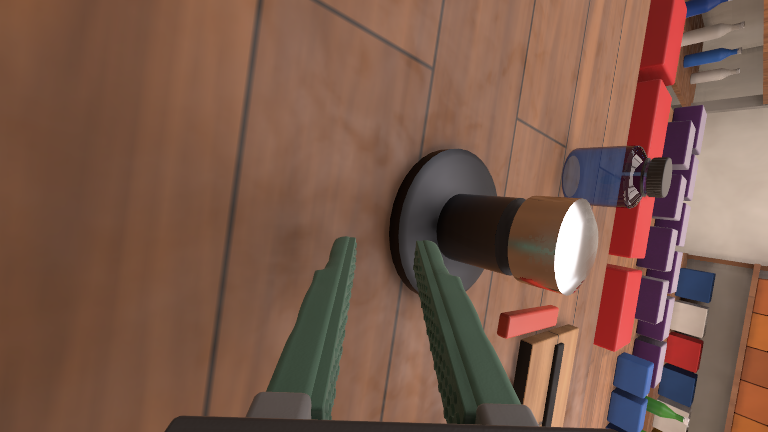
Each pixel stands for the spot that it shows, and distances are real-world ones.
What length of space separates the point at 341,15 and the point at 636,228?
1137 mm

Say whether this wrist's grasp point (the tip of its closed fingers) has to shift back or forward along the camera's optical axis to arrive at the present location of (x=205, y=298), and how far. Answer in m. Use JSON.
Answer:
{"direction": "back", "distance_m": 0.020}

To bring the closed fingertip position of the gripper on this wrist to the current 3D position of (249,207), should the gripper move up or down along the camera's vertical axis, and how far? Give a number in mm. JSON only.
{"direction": "up", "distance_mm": 24}

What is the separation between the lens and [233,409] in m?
0.16

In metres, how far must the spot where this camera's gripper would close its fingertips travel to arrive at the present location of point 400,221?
0.04

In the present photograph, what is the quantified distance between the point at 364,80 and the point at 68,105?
0.13m

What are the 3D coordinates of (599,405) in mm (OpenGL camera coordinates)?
(1049, -923, -1510)

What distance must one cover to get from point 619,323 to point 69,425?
1234mm

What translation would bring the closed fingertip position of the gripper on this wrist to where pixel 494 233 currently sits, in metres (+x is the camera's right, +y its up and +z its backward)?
(0.067, 0.009, -0.022)

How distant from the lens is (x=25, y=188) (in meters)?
0.11

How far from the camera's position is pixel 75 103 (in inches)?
4.46

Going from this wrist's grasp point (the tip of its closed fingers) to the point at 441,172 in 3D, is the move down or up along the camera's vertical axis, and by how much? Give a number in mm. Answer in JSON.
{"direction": "up", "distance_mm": 51}

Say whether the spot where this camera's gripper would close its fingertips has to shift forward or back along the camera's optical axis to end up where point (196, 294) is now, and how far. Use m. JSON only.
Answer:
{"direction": "back", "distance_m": 0.022}

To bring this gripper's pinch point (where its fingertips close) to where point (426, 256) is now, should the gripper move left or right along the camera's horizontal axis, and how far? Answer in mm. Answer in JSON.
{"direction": "right", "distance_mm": 19}

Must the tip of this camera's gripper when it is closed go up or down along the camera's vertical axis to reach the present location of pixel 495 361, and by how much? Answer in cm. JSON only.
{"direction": "down", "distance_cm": 2.0}

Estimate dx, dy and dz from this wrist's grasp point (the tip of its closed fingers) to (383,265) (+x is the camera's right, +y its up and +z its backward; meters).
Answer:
(-0.001, -0.014, -0.048)

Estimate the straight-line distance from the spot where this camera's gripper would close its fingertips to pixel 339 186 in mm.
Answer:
50

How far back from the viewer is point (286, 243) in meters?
0.17

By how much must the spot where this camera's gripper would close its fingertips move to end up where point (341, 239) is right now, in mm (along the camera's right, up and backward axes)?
(-22, 8, 9)

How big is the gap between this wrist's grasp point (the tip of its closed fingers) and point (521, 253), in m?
0.08
